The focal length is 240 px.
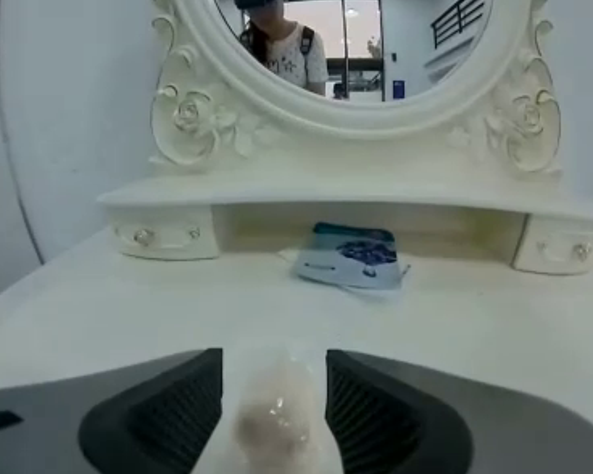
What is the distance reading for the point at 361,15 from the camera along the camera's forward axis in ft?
5.243

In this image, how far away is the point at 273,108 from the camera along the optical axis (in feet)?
1.007

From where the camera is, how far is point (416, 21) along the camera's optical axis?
1.410 m

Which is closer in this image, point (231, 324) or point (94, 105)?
point (231, 324)

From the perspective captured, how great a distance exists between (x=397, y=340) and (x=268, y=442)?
122 millimetres

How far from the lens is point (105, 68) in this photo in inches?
12.83

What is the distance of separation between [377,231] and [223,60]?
1.072ft

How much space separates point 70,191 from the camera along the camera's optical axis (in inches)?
17.91

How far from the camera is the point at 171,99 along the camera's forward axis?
0.313 meters

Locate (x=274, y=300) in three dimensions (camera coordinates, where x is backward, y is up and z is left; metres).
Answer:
(-0.231, -0.062, 0.020)

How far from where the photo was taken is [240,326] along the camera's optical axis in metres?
0.198

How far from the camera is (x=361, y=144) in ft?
1.046

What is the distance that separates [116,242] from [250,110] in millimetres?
275

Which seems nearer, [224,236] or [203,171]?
[224,236]

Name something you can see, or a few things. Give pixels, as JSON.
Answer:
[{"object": "mirror shelf", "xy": [361, 195]}]

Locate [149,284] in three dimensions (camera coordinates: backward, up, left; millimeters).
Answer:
(-247, -56, 168)

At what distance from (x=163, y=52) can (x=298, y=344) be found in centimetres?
43.7

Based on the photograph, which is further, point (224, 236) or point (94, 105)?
point (94, 105)
